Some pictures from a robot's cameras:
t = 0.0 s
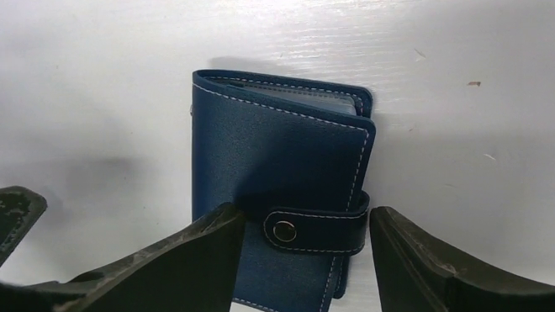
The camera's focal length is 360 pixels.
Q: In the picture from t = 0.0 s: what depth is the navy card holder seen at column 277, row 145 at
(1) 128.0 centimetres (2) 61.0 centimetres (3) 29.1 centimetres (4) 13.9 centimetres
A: (4)
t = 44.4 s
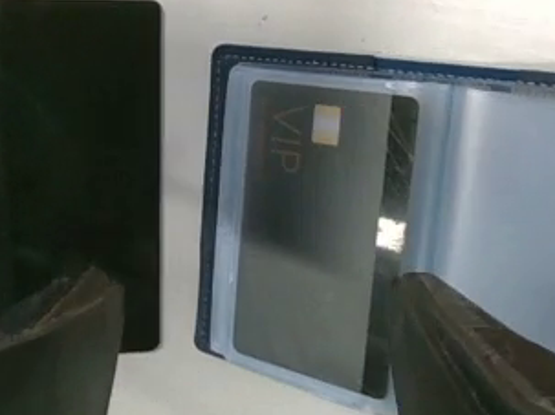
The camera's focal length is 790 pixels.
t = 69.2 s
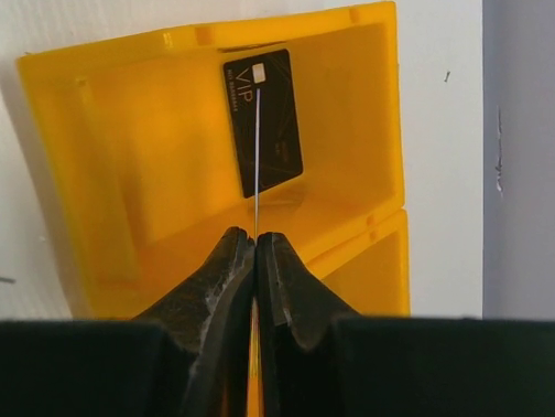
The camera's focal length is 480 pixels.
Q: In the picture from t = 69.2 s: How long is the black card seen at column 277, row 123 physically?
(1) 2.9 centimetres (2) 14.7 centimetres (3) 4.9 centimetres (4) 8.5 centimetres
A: (4)
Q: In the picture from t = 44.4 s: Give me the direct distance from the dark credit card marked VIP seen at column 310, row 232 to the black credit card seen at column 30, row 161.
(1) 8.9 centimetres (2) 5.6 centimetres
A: (1)
